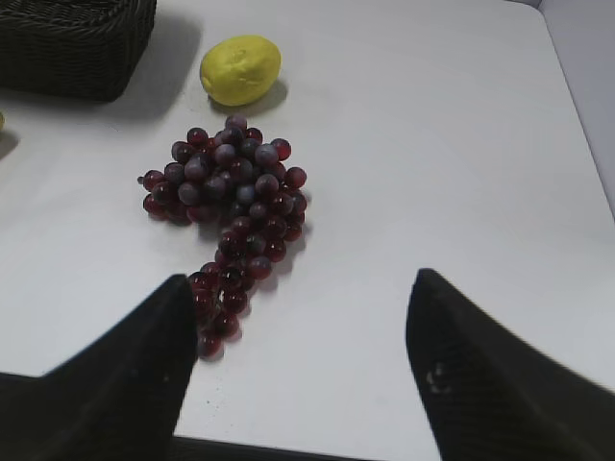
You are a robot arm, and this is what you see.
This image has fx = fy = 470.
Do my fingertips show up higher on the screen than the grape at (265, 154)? Nope
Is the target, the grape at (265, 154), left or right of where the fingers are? left
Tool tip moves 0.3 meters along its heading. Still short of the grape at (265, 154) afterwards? Nope
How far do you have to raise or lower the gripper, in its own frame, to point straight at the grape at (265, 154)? Down 0.035 meters
